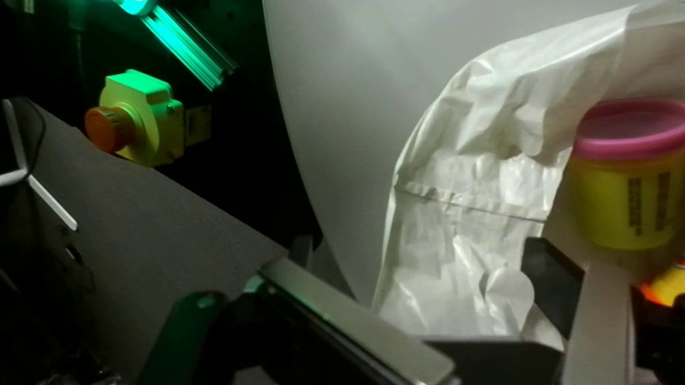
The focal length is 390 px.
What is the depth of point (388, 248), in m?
0.160
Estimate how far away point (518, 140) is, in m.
0.162
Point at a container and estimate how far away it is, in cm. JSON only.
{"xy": [626, 164], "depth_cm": 15.2}
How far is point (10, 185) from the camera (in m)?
3.234
